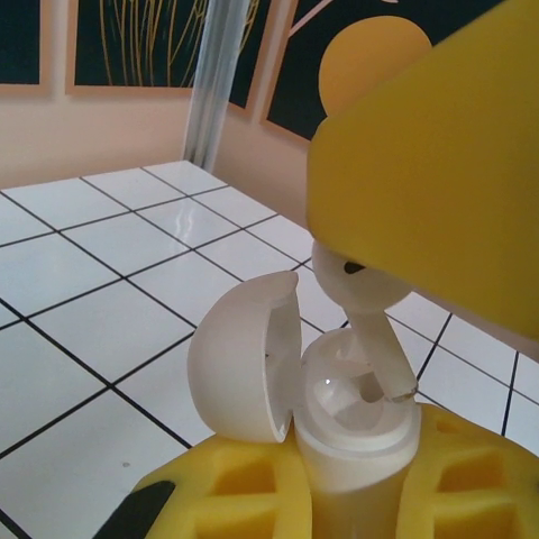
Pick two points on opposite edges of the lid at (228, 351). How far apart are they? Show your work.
Physical size: about 2.0 cm
Opposite edges: (189, 347), (300, 359)
Apparent size = sqrt((300 - 189)^2 + (359 - 347)^2) = 112 px
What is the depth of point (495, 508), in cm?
5.8
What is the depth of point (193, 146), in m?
0.761
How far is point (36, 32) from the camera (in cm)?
46.6
